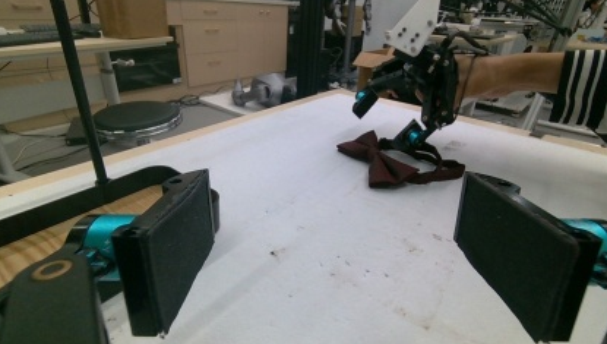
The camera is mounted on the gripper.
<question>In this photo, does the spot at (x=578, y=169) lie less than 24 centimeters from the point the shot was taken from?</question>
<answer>no</answer>
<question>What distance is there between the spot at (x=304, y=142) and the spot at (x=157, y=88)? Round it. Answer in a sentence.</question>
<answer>The vector from the spot at (x=304, y=142) to the spot at (x=157, y=88) has a length of 256 centimeters.</answer>
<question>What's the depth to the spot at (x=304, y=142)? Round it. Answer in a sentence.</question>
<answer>The camera is separated from the spot at (x=304, y=142) by 46 centimeters.</answer>
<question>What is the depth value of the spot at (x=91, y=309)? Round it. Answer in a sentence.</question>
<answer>The spot at (x=91, y=309) has a depth from the camera of 5 centimeters.</answer>
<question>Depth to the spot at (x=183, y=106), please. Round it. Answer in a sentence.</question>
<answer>The estimated depth of the spot at (x=183, y=106) from the camera is 265 centimeters.</answer>
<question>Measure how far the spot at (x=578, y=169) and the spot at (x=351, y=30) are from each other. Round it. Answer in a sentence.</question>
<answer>Taking depth into account, the spot at (x=578, y=169) and the spot at (x=351, y=30) are 342 centimeters apart.</answer>
